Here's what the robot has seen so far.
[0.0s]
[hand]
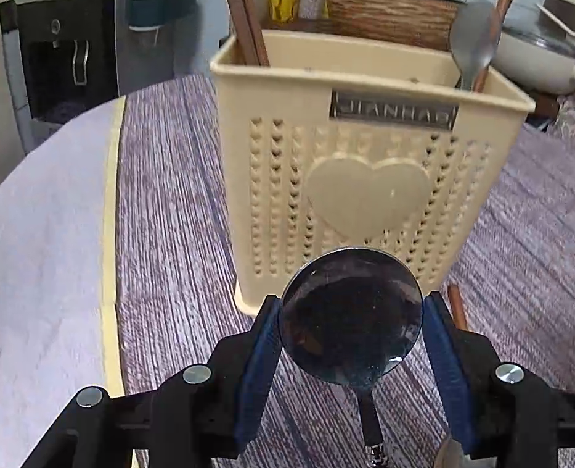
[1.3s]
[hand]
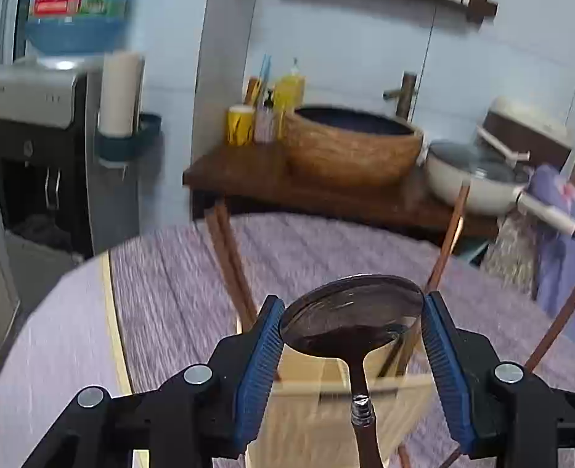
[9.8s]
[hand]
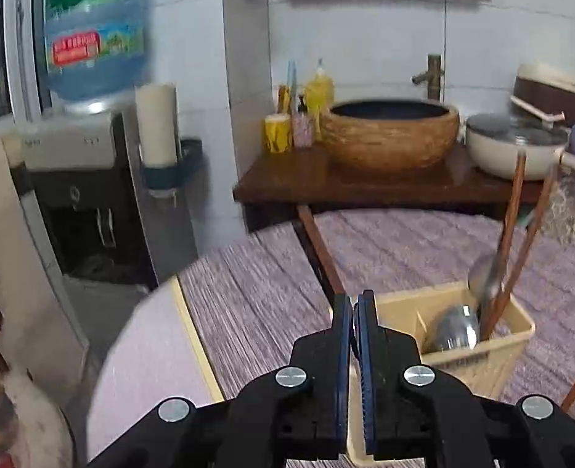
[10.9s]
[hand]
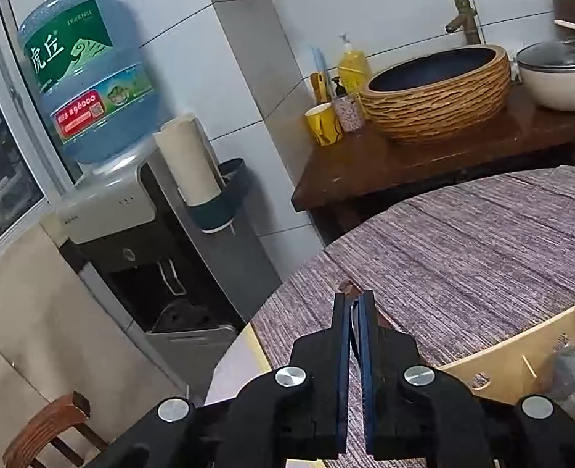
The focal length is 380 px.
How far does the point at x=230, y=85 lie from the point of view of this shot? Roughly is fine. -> 802 mm
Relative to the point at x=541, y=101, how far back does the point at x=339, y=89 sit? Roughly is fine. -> 352 mm
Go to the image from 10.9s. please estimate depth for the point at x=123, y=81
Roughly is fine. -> 683 mm
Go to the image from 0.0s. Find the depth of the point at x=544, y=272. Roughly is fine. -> 263 mm
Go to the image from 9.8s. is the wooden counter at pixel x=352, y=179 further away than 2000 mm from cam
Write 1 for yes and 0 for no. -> 0
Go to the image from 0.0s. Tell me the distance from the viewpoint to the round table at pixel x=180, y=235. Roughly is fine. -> 283 mm
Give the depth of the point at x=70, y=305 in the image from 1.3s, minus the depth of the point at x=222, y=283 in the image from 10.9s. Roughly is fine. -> -414 mm
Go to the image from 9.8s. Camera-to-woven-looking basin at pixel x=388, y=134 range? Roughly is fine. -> 811 mm
